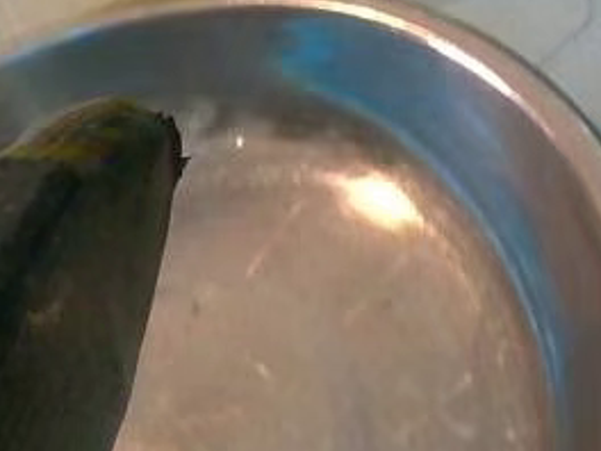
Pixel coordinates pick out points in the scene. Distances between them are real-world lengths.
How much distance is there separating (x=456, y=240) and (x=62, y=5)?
0.149 metres

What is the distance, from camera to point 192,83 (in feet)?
0.582

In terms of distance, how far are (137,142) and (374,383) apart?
6.0 centimetres

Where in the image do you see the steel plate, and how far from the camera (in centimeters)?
(383, 267), 14.6 centimeters

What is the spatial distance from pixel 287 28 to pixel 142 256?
0.084 metres

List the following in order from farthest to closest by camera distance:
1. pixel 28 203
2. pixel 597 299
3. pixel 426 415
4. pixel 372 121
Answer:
pixel 372 121, pixel 426 415, pixel 597 299, pixel 28 203

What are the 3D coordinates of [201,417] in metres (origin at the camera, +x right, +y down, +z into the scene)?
(-0.014, 0.028, 0.143)

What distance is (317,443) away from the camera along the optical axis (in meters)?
0.133

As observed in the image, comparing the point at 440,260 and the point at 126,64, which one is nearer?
the point at 440,260

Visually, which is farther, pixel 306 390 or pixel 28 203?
pixel 306 390

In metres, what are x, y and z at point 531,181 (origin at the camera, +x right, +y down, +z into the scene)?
(0.032, -0.006, 0.124)

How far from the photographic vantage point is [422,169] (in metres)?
0.150

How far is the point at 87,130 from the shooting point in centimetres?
8.9

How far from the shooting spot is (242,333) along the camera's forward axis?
0.150m

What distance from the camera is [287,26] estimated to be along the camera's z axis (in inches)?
6.42

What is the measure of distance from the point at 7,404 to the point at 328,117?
0.106 m

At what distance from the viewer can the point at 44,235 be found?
71mm

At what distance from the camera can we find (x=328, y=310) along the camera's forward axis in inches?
5.74
